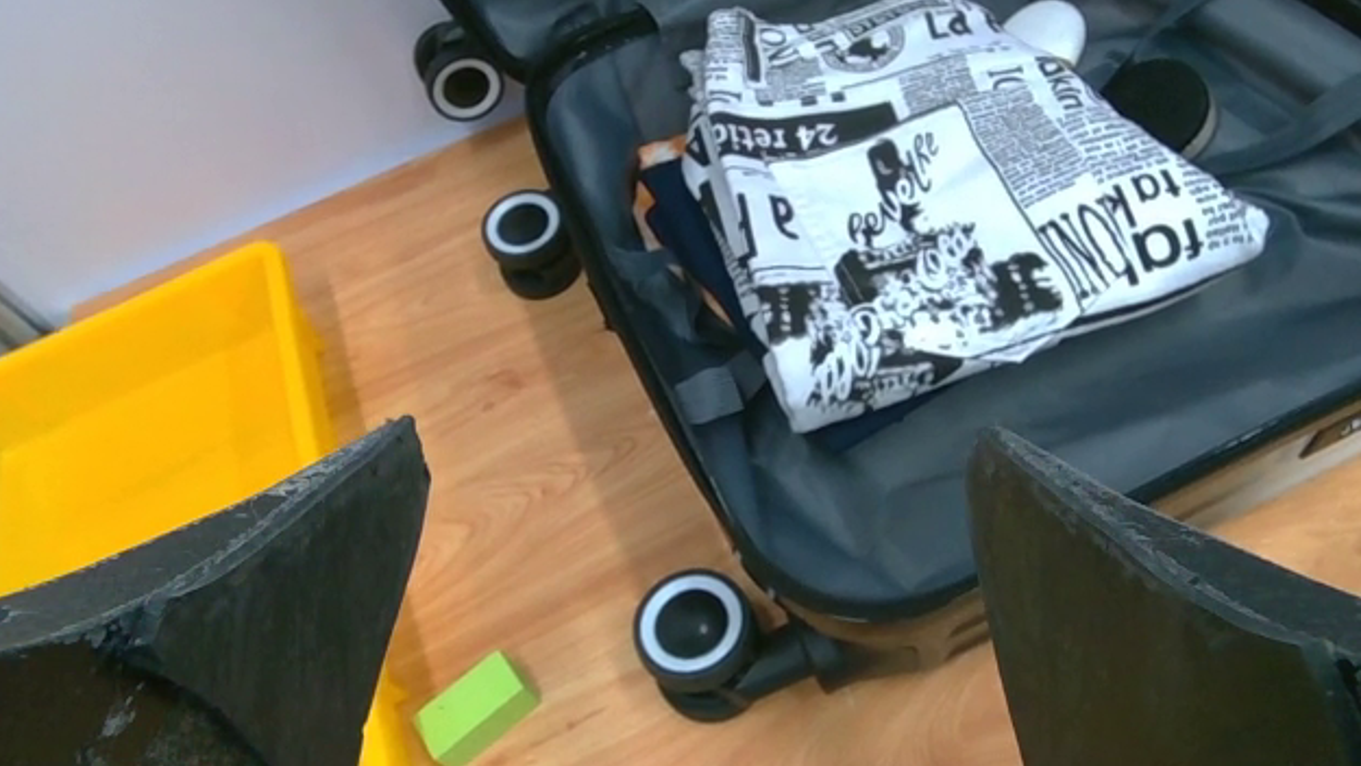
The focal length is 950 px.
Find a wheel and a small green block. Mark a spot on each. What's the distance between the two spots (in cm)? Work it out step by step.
Wheel: at (695, 621), depth: about 41.4 cm
Small green block: at (477, 708), depth: about 43.3 cm
Offset in the image plane: about 11.1 cm
Depth offset = 43.3 - 41.4 = 1.9 cm
Total distance = sqrt(offset in the image plane^2 + depth offset^2) = sqrt(11.1^2 + 1.9^2) = 11.3 cm
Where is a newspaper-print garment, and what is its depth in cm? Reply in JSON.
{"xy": [952, 216], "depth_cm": 45.7}
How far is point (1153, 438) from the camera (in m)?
0.402
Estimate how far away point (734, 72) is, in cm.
52.7
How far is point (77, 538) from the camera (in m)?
0.563
